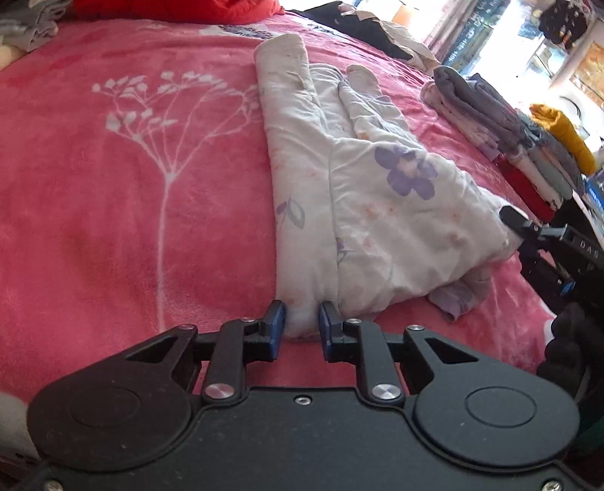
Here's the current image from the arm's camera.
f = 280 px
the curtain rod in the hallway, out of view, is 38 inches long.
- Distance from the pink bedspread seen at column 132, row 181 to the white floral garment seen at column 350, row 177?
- Roughly 0.144 m
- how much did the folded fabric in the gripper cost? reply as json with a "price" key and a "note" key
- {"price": null, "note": "can't tell the price from the photo"}
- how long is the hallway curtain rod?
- 38 inches
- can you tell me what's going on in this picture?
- a black gripper is holding the edge of a white, purple-flowered piece of fabric on a pink bedspread, with another gripper at the right and piles of folded fabric behind.
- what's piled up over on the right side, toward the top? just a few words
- a stack of folded clothes or fabric
